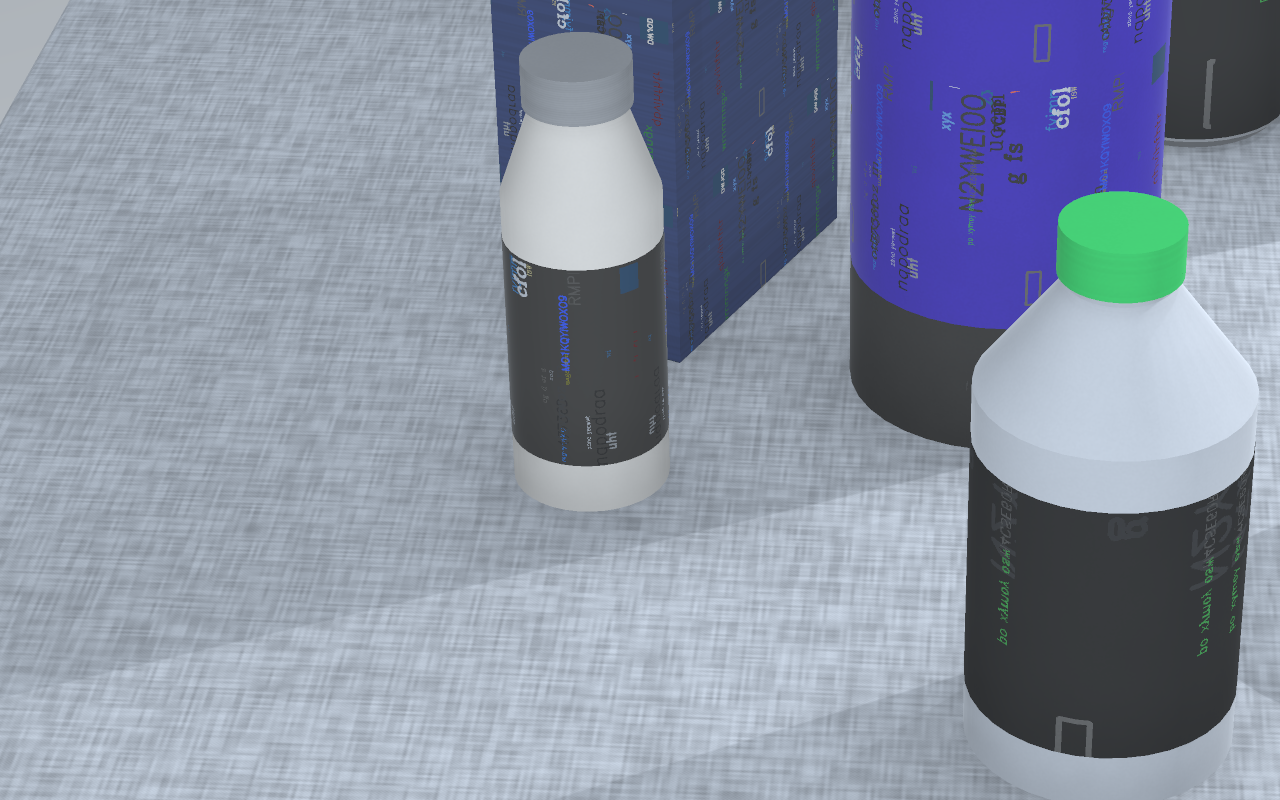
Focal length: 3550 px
- How far off is the bottle @ (1108, 520) from whoever took this picture?
- 0.824 m
- Give me the direct distance from the bottle @ (1108, 520) to pixel (1040, 225).
- 0.163 m
- Tell me how far into the scene pixel (1025, 302) sits, measured from the camera.
- 0.981 m
